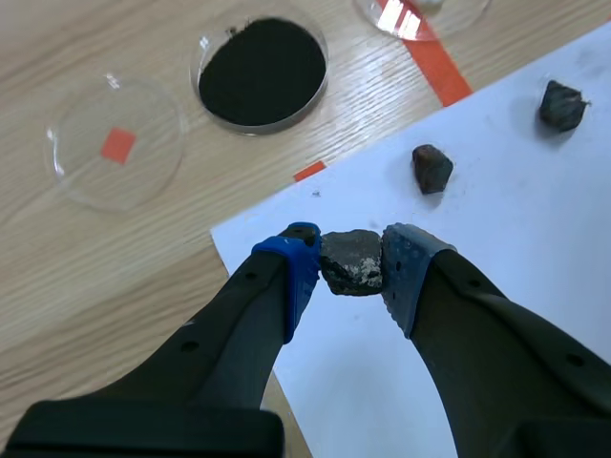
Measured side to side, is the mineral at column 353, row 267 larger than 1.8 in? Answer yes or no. no
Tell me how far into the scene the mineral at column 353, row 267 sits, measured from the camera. 13.3 cm
